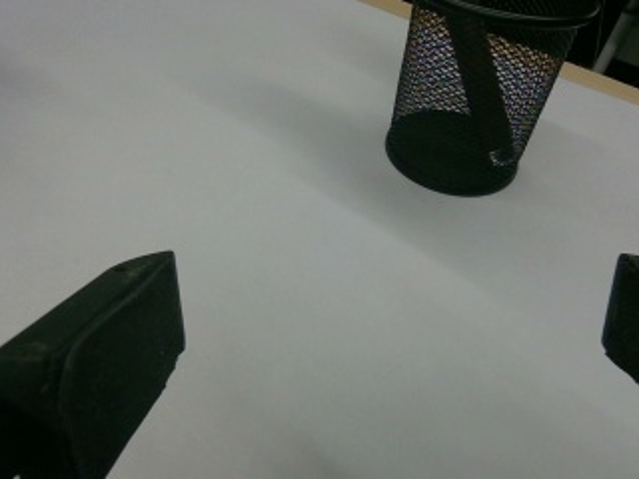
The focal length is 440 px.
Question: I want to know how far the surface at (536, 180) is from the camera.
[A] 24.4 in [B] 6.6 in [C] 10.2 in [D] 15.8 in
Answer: C

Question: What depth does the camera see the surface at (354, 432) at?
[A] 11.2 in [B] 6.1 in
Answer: B

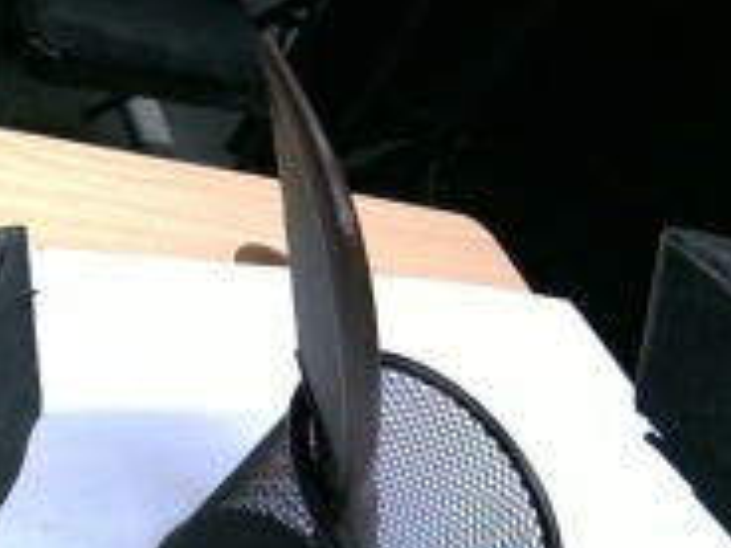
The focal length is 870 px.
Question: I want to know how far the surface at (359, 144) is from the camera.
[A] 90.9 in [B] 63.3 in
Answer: B

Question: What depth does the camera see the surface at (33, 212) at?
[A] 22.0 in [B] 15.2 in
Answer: B

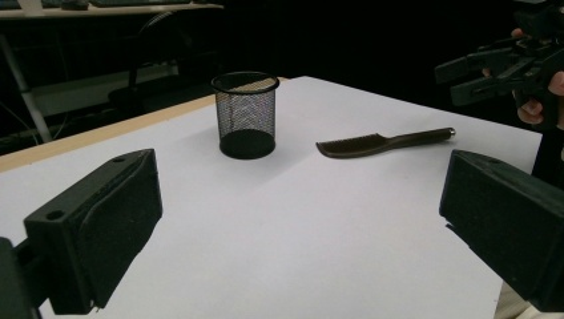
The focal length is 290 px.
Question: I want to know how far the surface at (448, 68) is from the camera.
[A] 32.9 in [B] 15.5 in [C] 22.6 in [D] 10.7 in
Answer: B

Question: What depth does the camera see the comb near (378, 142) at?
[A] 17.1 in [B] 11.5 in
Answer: A

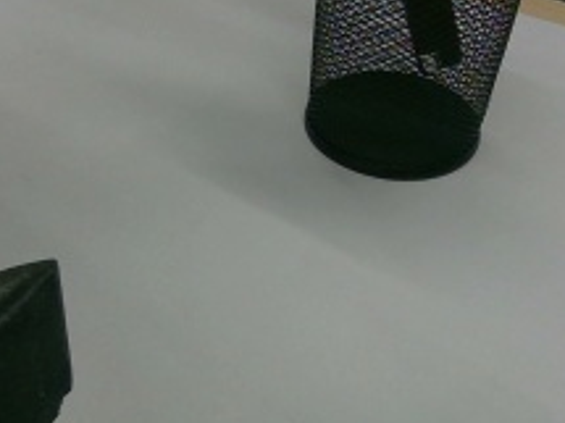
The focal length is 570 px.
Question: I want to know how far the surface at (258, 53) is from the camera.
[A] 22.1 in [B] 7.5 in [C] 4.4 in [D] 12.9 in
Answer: D

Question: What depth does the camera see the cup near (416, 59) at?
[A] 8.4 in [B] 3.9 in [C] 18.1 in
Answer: A

